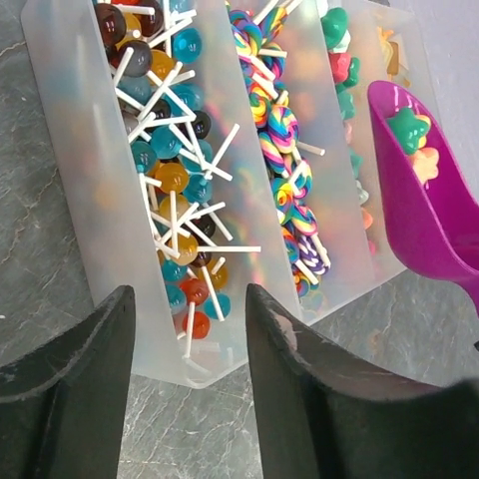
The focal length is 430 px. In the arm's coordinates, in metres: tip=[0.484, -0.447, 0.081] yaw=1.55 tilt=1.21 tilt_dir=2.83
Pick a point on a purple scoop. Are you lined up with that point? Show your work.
Purple scoop: pixel (444, 239)
Going straight down, the gripper lands at: (106, 306)
Gap right in the image ≈ 0.137 m
Gap up in the image ≈ 0.032 m
Image right, in the arm's axes = (cos(yaw), sin(yaw)) = (cos(1.55), sin(1.55)) = (0.021, 1.000)
Image up, in the arm's axes = (-sin(yaw), cos(yaw)) = (-1.000, 0.021)
Move = gap right · image right + gap up · image up = 0.137 · (0.021, 1.000) + 0.032 · (-1.000, 0.021) = (-0.029, 0.138) m
Target = tip + move = (0.484, -0.447) + (-0.029, 0.138) = (0.455, -0.309) m
Distance to move = √((-0.029)² + 0.138²) = 0.141 m
Lined up (within 0.02 m)? 0.141 ≥ 0.02, so no
